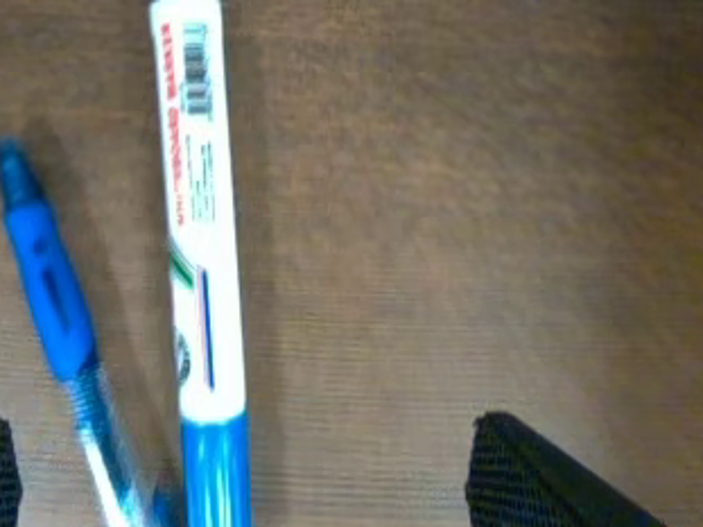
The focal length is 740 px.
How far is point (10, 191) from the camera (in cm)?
17.0
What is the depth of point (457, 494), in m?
0.172
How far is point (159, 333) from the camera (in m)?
0.178
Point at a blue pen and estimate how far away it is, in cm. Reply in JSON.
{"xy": [139, 516], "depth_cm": 17.1}
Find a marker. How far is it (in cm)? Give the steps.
Pixel: (184, 7)
Opposite edges: (170, 277), (238, 272)
Size in pixels = sqrt((238 - 170)^2 + (277 - 272)^2) = 68 px
Real size ≈ 1.5 cm
Depth = focal length * real size / size in pixels = 740 * 1.5 / 68 = 16.3 cm
